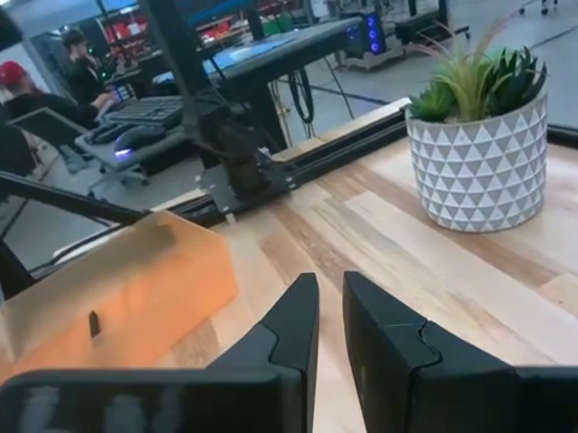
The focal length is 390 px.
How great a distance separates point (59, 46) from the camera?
3.41 m

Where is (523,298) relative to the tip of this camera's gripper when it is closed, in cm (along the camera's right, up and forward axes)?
(18.7, -5.1, 21.8)

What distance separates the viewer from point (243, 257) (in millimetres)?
513

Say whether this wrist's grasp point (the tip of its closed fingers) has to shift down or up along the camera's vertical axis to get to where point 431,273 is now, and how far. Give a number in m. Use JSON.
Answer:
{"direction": "down", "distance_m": 0.037}

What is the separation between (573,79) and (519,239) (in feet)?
10.28

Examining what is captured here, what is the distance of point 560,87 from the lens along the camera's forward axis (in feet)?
8.96

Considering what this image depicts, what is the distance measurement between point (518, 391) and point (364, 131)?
702 millimetres

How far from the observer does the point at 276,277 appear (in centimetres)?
45.6

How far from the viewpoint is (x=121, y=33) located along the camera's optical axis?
11.621 feet

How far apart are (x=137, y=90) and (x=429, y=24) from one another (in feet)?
10.81

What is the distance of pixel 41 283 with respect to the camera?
47.7 centimetres

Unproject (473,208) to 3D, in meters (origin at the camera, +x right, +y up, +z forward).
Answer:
(0.188, 0.008, 0.395)

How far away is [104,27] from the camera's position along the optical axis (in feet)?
11.43

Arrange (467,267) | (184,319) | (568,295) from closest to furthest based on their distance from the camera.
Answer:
1. (568,295)
2. (467,267)
3. (184,319)

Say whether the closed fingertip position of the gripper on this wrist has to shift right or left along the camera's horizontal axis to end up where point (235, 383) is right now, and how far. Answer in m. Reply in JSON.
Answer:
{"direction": "left", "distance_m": 0.016}

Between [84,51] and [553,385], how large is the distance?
13.803 ft

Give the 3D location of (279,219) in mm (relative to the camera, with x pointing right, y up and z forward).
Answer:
(-13, -4, 568)

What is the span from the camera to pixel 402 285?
15.08 inches

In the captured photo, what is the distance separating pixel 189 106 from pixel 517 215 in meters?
0.43

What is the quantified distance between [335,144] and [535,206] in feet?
1.20

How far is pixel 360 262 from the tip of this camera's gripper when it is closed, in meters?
0.33

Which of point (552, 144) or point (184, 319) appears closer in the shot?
point (184, 319)

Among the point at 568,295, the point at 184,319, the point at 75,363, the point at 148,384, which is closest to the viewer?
the point at 148,384

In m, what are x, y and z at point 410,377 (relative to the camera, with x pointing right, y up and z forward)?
(0.019, -0.025, 0.061)

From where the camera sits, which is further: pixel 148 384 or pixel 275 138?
pixel 275 138

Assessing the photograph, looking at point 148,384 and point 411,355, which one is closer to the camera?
point 148,384

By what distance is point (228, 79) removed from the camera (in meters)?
0.98
